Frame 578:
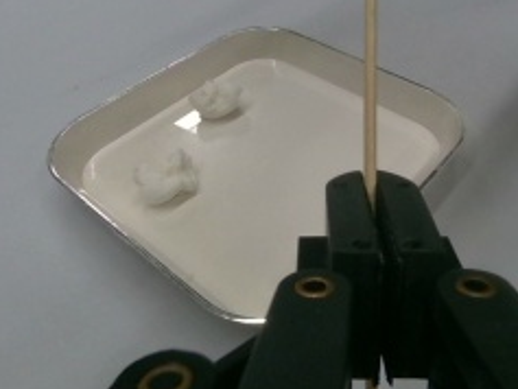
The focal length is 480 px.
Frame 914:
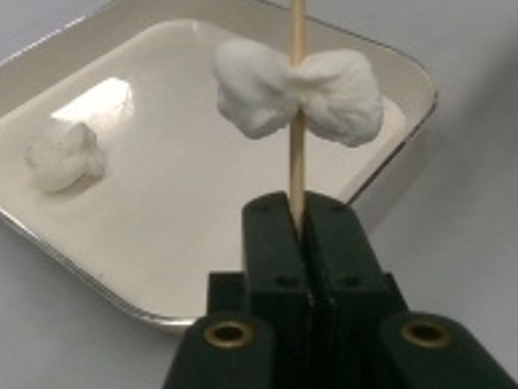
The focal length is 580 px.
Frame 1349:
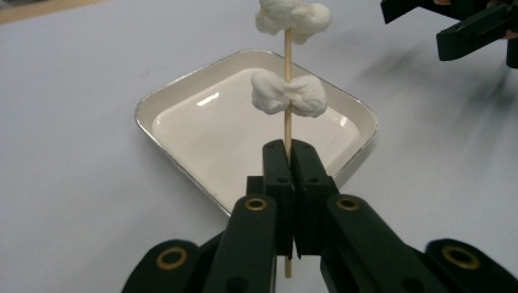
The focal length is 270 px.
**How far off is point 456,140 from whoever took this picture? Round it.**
23 centimeters

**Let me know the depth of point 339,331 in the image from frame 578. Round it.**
6 centimeters

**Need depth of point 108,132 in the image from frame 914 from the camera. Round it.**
23 centimeters

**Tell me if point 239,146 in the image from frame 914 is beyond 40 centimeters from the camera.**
no

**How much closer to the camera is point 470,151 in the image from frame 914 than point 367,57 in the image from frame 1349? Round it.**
9 centimeters

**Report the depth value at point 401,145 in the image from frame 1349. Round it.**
22 centimeters

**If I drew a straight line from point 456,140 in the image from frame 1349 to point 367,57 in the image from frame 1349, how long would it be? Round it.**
14 centimeters

